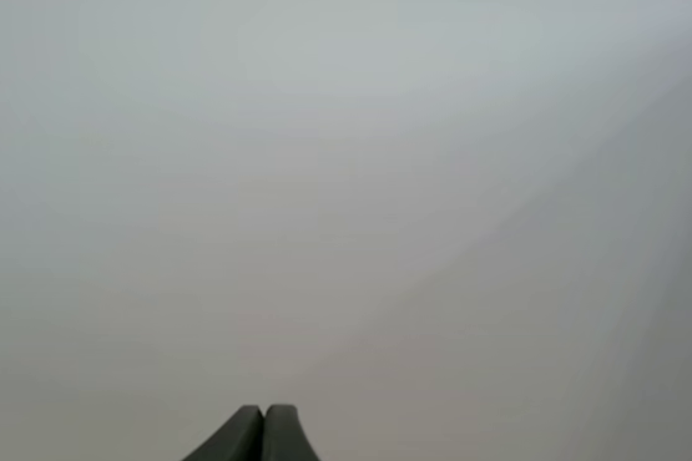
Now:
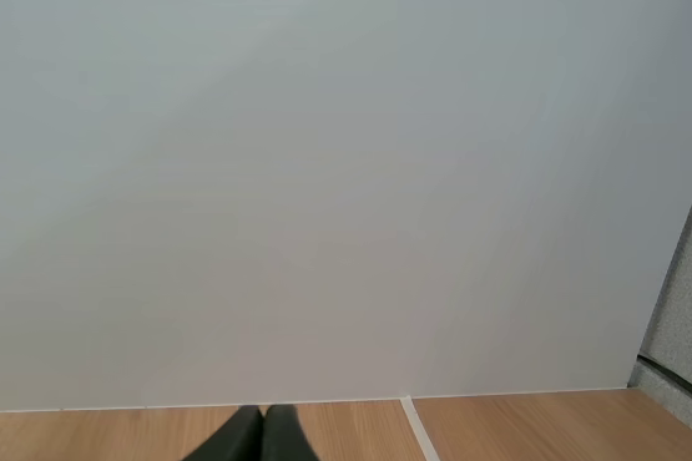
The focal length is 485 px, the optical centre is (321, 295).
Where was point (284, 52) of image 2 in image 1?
[305, 383]
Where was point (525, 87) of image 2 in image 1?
[520, 397]
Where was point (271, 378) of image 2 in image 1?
out of view
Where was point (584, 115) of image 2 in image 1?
[577, 415]
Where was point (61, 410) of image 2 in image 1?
out of view
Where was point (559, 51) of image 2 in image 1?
[545, 367]
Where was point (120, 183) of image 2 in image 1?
out of view
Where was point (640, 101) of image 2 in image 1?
[626, 400]
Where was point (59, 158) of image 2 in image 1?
out of view
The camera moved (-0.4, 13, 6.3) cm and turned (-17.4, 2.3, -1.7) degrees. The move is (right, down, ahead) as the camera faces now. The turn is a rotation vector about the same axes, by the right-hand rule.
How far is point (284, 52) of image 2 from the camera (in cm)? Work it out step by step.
In image 1: (305, 383)
Lens distortion: small
With the camera's turn undone = (305, 383) rotated by (17.4, -2.3, 1.7) degrees = (285, 234)
Parallax in y = 234 - 52 = 182 px
Pixels from centre = 234 - 295 = -61 px
Depth = (focal length * move down - pixels from centre * move ahead) / parallax = (485 * 13 - (-61) * 6.3) / 182 = (6305 - (-384.3)) / 182 = 6689.3 / 182 = 36.8 cm
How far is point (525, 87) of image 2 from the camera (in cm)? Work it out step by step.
In image 1: (520, 397)
Lens distortion: small
With the camera's turn undone = (520, 397) rotated by (17.4, -2.3, 1.7) degrees = (493, 253)
Parallax in y = 253 - 87 = 166 px
Pixels from centre = 253 - 295 = -42 px
Depth = (focal length * move down - pixels from centre * move ahead) / parallax = (485 * 13 - (-42) * 6.3) / 166 = (6305 - (-264.6)) / 166 = 6569.6 / 166 = 39.6 cm
